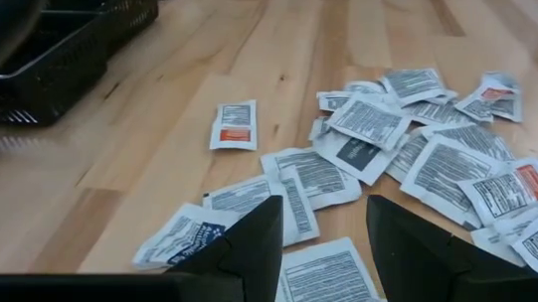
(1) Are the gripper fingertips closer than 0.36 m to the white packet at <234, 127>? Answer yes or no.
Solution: yes
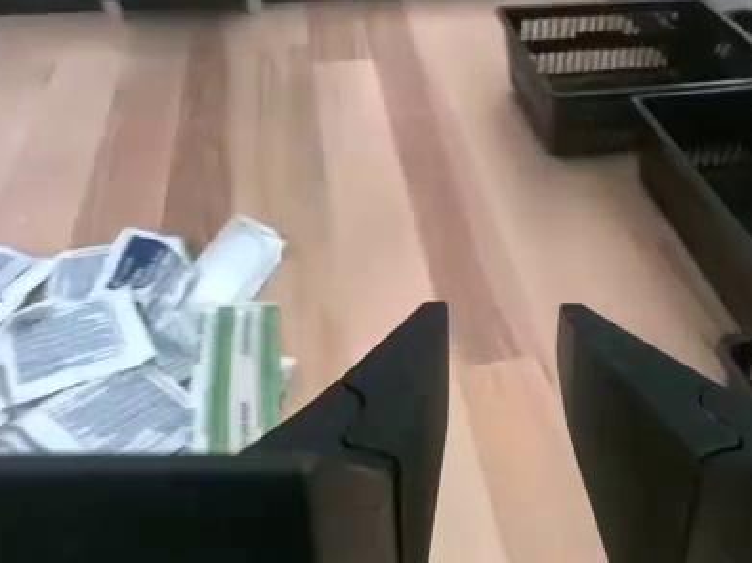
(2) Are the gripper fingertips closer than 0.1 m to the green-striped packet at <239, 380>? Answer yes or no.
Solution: no
